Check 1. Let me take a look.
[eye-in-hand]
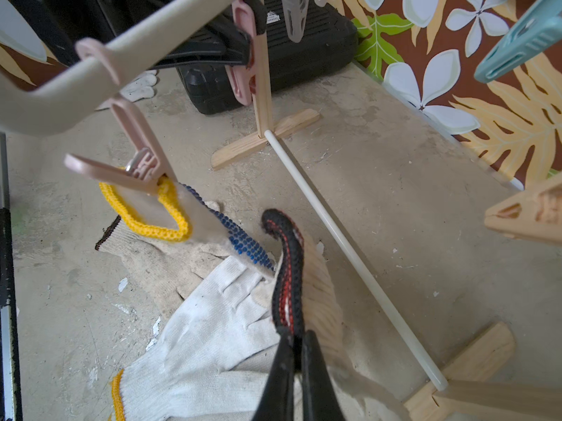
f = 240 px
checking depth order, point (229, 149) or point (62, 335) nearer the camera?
point (62, 335)

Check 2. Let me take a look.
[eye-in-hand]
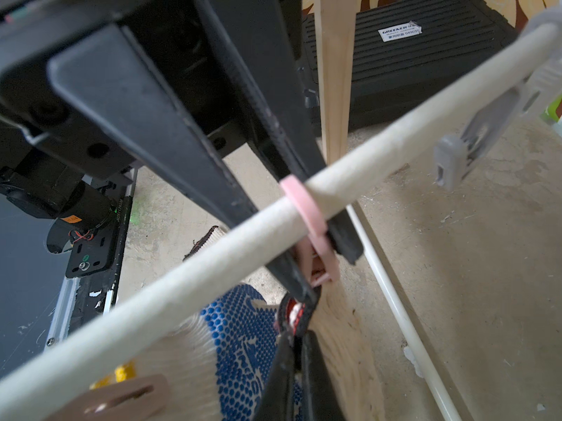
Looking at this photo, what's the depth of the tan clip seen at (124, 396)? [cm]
8.7

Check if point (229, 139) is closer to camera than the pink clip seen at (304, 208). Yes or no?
no

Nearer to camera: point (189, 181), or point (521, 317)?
point (189, 181)

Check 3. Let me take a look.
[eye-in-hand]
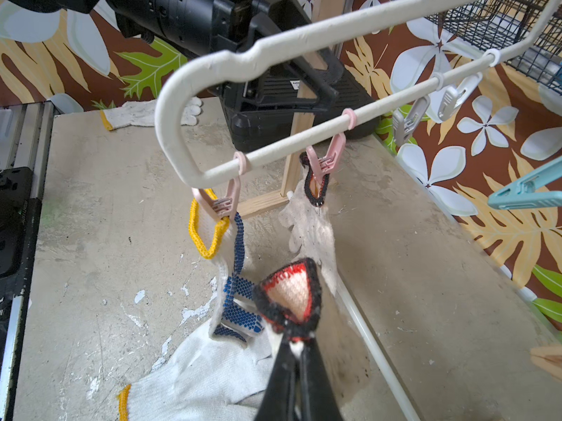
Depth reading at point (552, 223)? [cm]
35.8

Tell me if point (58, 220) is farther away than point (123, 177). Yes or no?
no

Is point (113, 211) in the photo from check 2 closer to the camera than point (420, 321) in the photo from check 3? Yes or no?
no

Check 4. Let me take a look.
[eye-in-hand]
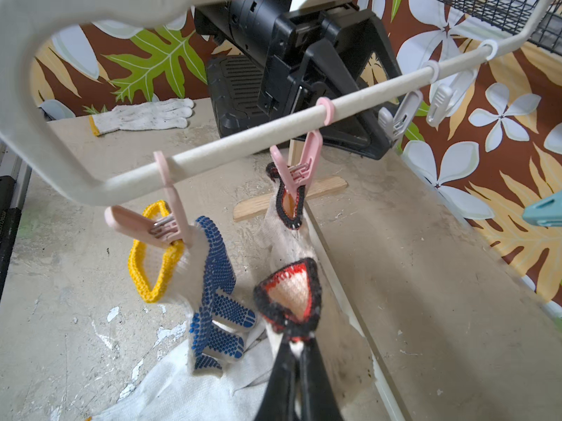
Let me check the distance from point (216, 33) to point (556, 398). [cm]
55.7

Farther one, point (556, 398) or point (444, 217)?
point (444, 217)

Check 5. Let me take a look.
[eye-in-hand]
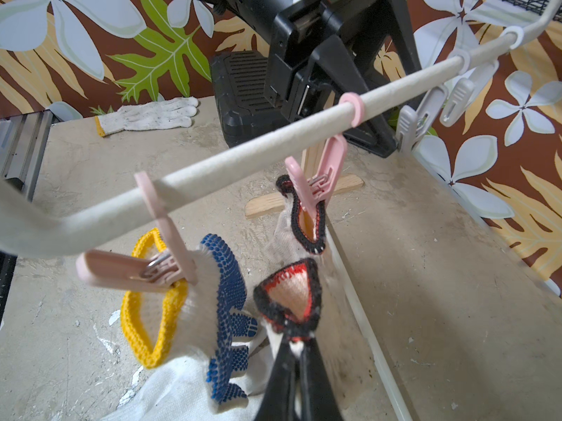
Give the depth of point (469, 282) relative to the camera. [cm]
33.9

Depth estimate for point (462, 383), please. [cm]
27.0

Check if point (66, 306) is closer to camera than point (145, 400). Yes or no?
no

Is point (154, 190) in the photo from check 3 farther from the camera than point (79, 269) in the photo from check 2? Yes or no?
yes

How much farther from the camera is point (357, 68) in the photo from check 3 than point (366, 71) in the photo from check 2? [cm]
29.8

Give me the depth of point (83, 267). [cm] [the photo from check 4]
35.8

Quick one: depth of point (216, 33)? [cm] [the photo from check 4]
22.2

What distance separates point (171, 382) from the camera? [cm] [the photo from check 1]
25.6

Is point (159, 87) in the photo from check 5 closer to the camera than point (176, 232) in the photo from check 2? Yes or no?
no

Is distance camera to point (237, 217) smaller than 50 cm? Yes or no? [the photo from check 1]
yes

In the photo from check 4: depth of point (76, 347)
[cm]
30.2

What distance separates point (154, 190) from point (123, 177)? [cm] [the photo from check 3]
6.7

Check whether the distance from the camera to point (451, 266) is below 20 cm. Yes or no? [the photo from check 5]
no

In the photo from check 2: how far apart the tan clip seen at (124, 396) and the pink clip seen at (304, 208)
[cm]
9.4

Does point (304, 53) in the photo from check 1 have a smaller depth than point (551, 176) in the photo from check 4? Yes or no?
no

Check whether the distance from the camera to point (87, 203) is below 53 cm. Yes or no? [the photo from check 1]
yes

